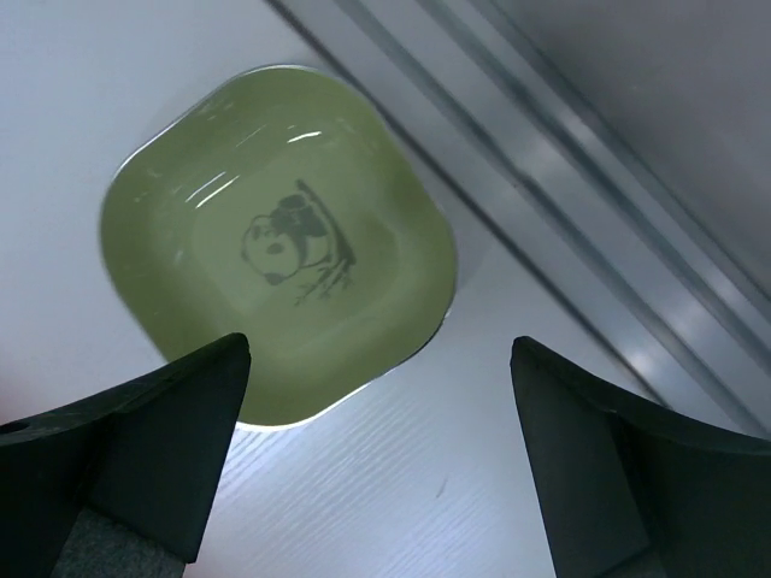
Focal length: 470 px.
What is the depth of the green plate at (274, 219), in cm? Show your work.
Real span ~ 15.0 cm
Opposite edges: (189, 112), (364, 383)
Span in the image = sqrt((364 - 189)**2 + (383 - 112)**2) = 323 px
Depth = focal length * real span / span in the image = 470 * 15.0 / 323 = 21.8 cm
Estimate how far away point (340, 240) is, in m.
0.239
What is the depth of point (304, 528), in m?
0.258
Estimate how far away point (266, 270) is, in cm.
24.2
